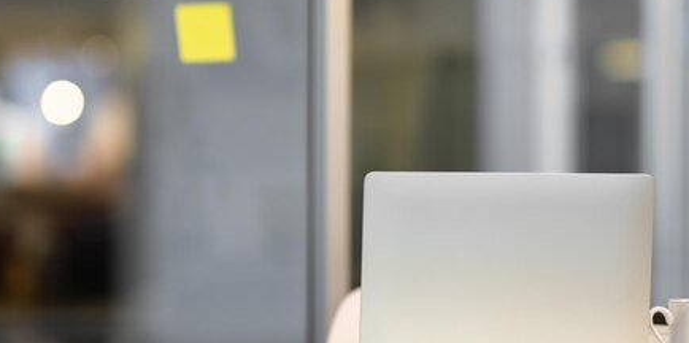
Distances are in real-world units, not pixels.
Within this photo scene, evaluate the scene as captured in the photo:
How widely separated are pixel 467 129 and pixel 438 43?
9.1 inches

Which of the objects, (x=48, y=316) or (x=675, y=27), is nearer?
(x=48, y=316)

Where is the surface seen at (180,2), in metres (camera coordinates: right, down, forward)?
(-0.39, -0.40, 3.51)

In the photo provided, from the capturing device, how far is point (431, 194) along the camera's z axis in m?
1.90

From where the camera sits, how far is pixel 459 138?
3.77 m

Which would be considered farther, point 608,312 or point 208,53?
point 208,53

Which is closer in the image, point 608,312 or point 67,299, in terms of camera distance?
point 608,312

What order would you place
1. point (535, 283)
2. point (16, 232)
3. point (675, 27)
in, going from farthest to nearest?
1. point (675, 27)
2. point (16, 232)
3. point (535, 283)

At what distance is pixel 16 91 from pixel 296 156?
2.30 ft

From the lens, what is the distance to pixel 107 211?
343cm

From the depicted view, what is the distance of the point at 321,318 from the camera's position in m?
3.61

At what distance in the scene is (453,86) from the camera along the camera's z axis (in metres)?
3.75

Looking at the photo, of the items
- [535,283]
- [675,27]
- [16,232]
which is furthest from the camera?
[675,27]

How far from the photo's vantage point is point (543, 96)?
386cm

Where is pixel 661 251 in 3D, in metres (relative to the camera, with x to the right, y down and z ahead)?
(0.88, 0.22, 4.07)

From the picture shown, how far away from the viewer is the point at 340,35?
3639mm

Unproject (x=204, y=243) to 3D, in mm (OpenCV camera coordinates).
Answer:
(-338, 174, 3523)

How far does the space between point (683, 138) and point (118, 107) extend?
1599 millimetres

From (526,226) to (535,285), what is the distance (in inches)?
3.1

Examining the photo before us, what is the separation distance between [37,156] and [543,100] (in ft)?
4.38

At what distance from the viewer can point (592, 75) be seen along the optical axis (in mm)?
3941

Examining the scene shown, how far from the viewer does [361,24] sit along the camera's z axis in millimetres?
3677

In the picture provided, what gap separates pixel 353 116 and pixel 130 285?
27.4 inches
